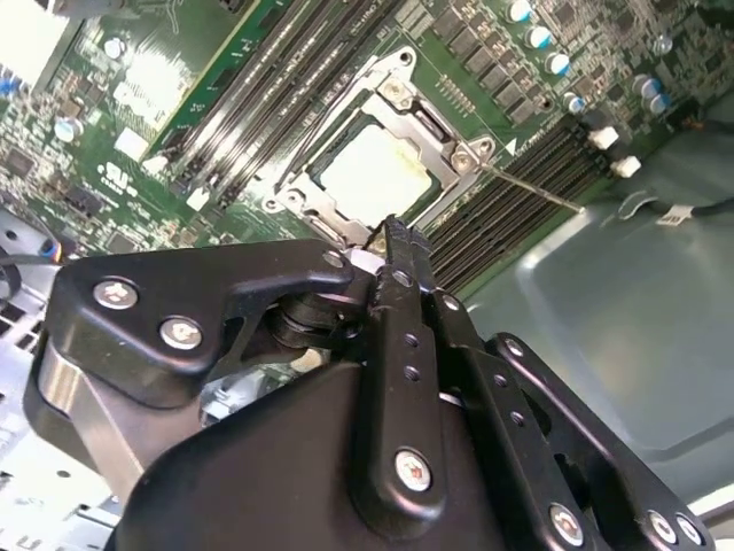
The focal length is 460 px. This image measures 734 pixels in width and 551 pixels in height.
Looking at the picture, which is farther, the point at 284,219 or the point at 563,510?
the point at 284,219

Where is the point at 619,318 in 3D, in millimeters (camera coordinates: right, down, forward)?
(105, 19, 187)

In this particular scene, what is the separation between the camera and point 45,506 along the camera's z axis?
22.8 centimetres

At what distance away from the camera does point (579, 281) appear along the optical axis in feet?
0.706

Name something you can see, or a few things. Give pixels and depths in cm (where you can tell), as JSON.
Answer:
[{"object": "thin wire locking lever", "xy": [533, 189]}, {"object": "cpu", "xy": [373, 172], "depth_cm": 21.6}, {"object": "cover", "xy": [404, 102], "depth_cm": 20.3}]

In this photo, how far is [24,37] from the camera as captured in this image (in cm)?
18.2

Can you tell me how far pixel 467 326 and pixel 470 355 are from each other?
2.1cm

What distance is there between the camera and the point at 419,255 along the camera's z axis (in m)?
0.146

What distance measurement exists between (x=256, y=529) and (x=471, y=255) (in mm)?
212

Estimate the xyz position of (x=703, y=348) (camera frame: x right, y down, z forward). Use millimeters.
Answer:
(117, 26, 156)

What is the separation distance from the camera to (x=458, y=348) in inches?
4.00

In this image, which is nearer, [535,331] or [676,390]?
[676,390]

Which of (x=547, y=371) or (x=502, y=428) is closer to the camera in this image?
(x=502, y=428)

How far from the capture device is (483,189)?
9.02 inches

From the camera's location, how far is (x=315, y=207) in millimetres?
225

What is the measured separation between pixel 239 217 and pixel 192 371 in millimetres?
179

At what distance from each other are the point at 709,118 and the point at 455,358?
190 mm

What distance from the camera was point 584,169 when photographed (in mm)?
222
